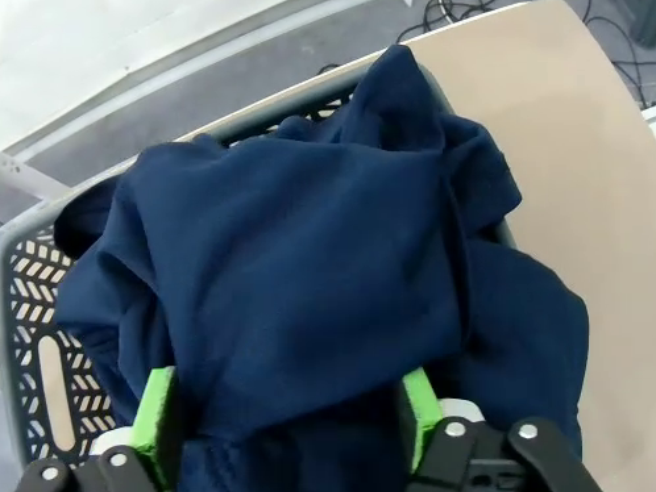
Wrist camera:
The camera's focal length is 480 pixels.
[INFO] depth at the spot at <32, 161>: 1701mm
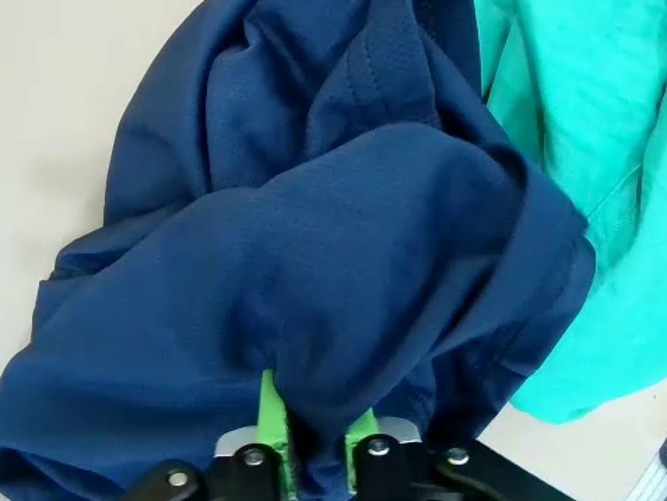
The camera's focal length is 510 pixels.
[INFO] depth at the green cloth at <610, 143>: 145mm
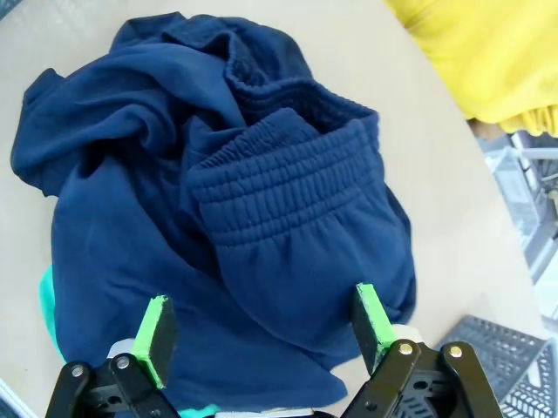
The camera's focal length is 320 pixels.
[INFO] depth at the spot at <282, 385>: 163mm
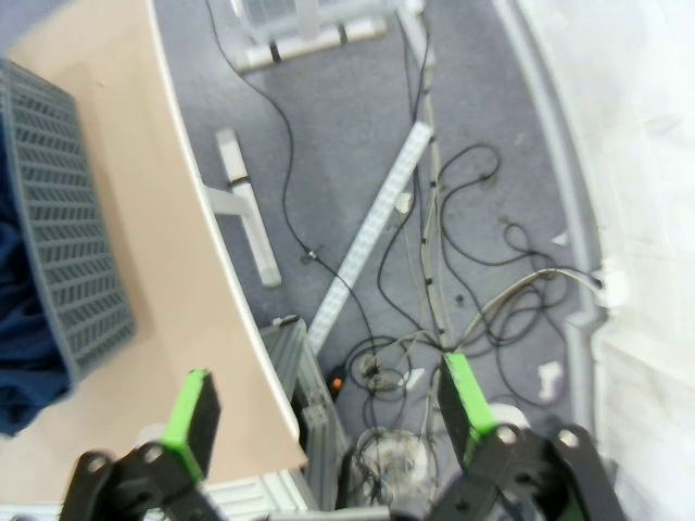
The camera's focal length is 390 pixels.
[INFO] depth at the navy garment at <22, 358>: 218mm
